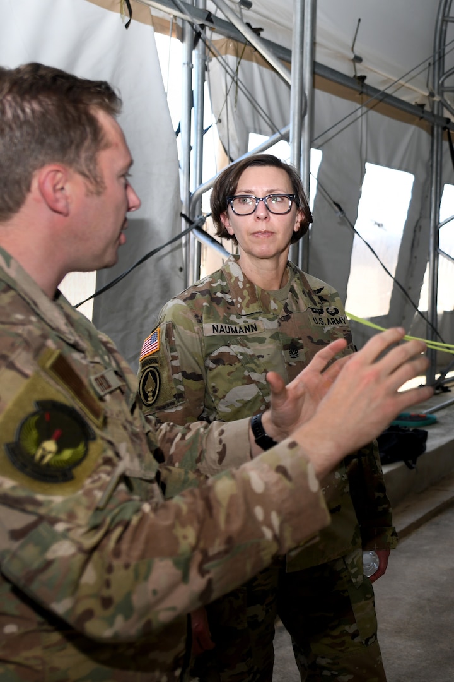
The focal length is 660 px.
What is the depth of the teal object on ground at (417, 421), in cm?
544.5
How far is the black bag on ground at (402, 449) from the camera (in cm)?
442.6
